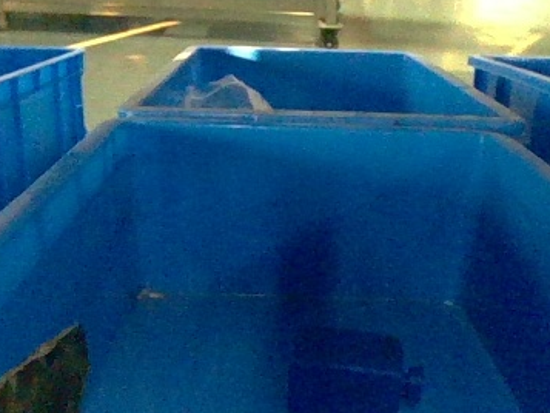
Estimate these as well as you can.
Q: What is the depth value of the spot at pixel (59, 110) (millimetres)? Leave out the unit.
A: 857
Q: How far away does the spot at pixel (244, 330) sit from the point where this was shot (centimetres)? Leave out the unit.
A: 49.4
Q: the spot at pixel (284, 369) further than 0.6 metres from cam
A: No
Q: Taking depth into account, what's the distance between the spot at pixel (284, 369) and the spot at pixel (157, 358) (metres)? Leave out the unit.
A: 0.094
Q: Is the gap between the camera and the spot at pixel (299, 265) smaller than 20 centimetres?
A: No
